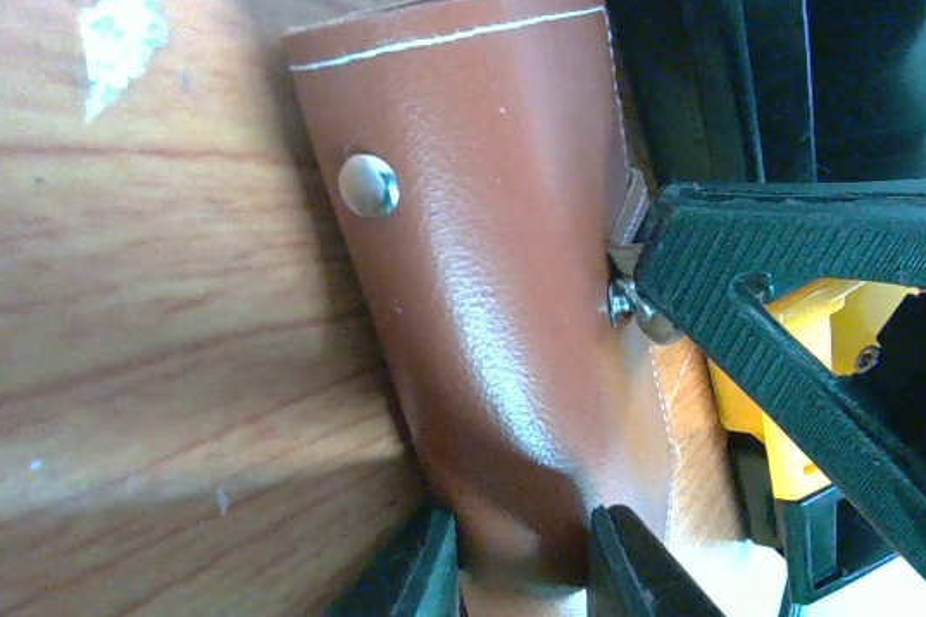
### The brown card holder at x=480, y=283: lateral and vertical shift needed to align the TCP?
Left 0.005 m, up 0.041 m

